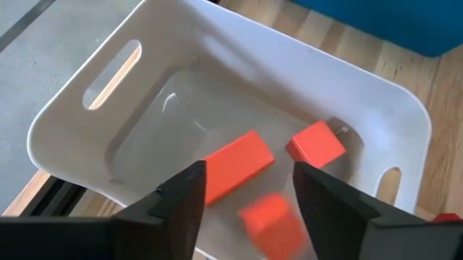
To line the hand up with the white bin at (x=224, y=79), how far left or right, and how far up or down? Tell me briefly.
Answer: You'd go 1.8cm to the left and 2.8cm up.
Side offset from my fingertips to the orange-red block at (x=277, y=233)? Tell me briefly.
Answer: Something like 1.9cm to the right.
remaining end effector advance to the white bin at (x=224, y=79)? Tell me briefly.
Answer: Roughly 12.1cm ahead of the tips.
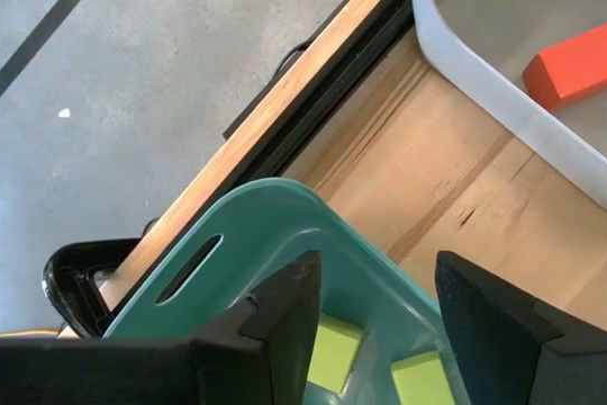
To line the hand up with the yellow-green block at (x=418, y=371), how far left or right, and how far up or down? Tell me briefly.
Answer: You'd go 2.7cm to the right and 10.2cm down.
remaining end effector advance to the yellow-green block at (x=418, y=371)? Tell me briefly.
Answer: Roughly 6.3cm ahead of the tips.
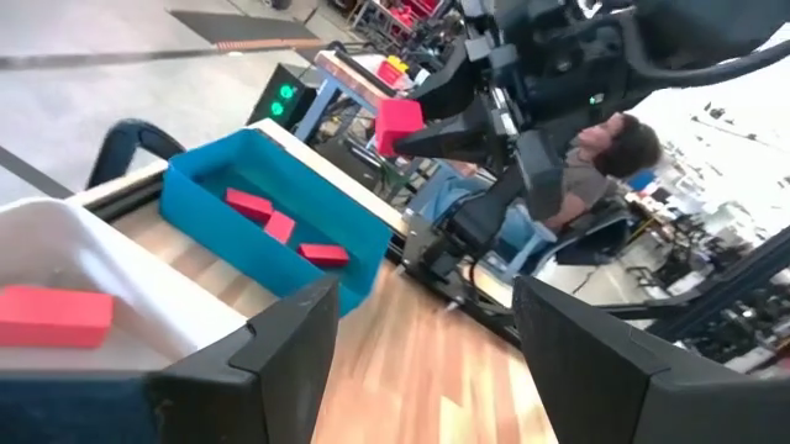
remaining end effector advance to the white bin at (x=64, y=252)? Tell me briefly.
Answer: Roughly 17.3cm ahead of the tips.
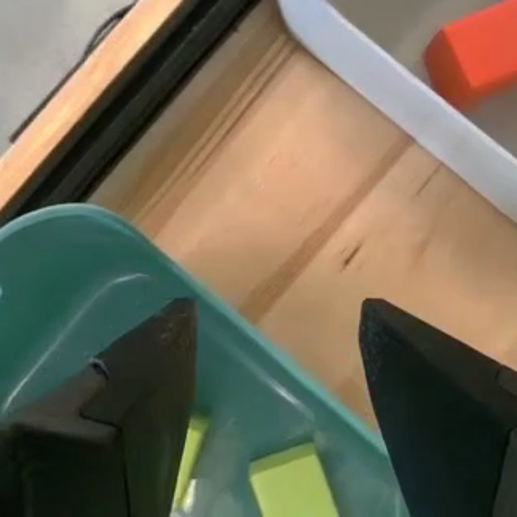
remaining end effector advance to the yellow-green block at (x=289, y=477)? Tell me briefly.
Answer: Roughly 6.3cm ahead of the tips.
